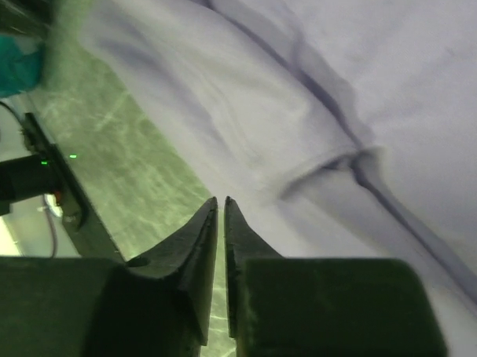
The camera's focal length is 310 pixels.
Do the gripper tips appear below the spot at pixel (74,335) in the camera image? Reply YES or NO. NO.
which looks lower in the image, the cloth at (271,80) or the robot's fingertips The robot's fingertips.
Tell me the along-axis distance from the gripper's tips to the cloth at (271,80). About 6 centimetres.
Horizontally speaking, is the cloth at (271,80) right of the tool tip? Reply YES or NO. YES
